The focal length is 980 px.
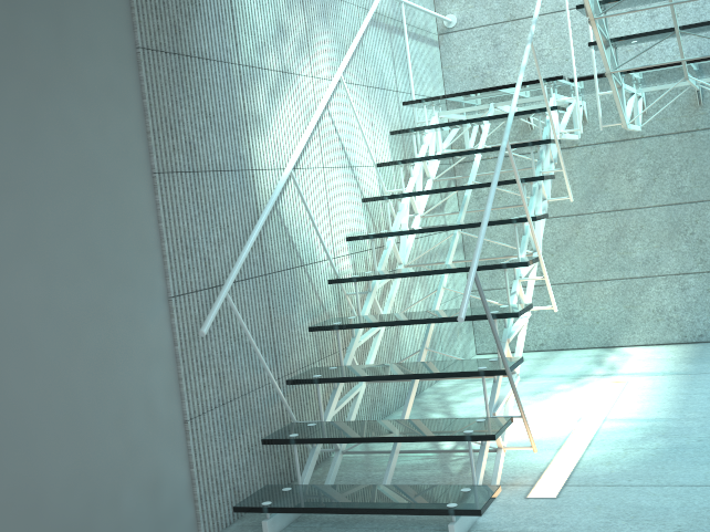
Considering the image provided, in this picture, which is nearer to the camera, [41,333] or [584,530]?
[41,333]

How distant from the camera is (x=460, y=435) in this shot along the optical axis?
3121mm

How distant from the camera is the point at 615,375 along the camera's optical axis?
199 inches

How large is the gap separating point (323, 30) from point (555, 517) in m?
2.45

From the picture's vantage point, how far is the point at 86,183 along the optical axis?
2830 millimetres

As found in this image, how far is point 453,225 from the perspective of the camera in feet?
13.3

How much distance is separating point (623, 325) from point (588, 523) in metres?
3.03

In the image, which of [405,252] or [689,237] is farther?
[689,237]

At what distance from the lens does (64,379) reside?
268cm

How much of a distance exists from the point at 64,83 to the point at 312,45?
5.72 ft

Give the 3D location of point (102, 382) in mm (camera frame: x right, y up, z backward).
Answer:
(-727, -334, -2823)

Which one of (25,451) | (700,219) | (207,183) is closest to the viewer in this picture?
(25,451)

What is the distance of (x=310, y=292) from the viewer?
410 centimetres

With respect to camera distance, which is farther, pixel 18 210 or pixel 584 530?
pixel 584 530

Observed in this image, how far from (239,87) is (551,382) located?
94.0 inches

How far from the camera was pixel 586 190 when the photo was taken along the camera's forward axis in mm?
5827

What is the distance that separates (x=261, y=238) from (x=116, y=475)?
47.0 inches

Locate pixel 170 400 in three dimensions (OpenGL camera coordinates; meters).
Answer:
(-0.59, -0.43, -3.13)

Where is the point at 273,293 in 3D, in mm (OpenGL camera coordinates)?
(-315, -106, -3794)

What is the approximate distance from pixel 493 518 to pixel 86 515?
4.09ft

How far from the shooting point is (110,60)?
2.98 metres

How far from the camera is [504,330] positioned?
3690 millimetres

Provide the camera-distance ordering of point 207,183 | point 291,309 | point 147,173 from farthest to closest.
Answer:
point 291,309
point 207,183
point 147,173
